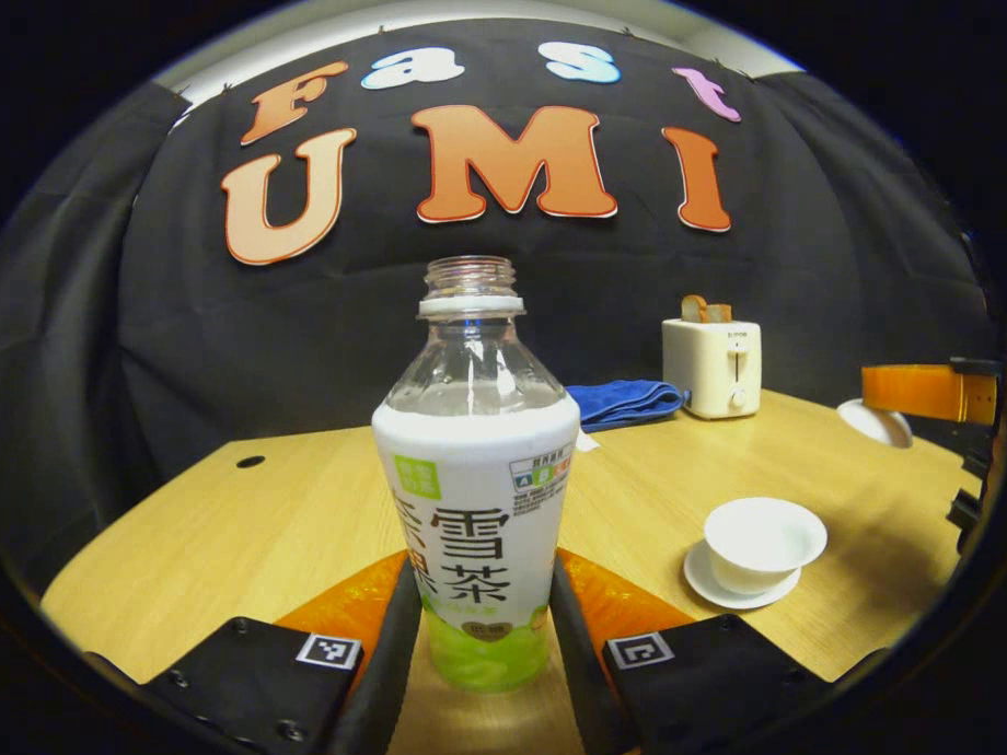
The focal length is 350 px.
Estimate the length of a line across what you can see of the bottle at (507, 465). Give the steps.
Actual size: about 4.8 cm
Endpoints: (395, 495), (573, 449)
Size in pixels = sqrt((573 - 395)^2 + (495 - 449)^2) = 184 px
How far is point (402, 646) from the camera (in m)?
0.078
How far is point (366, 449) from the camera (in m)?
0.481
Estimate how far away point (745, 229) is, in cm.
46.4
